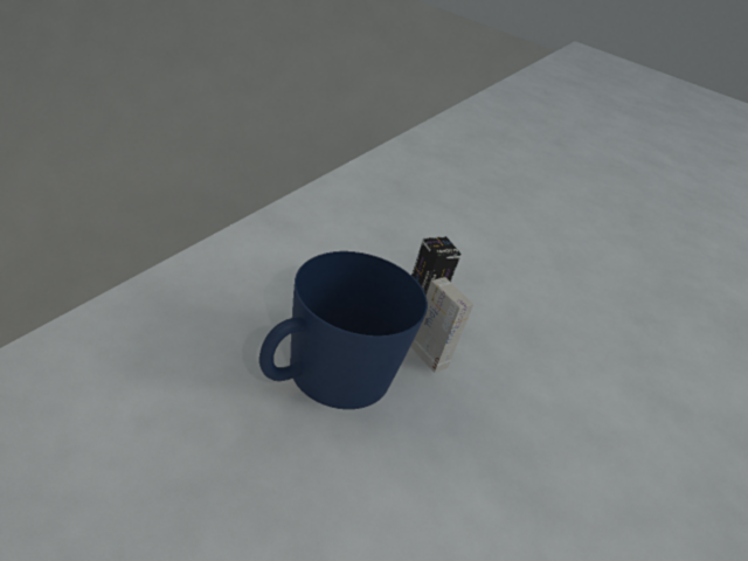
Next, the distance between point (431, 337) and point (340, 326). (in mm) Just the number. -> 75
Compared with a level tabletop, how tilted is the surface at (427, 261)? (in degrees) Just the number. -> 90
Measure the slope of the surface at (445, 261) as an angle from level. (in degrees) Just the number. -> 89
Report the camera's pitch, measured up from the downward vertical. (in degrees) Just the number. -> 55
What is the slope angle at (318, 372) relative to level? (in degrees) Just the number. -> 84
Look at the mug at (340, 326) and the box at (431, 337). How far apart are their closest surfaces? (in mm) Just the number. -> 23
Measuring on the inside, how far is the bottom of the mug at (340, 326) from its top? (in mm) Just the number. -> 78
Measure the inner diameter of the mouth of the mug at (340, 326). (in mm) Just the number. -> 93
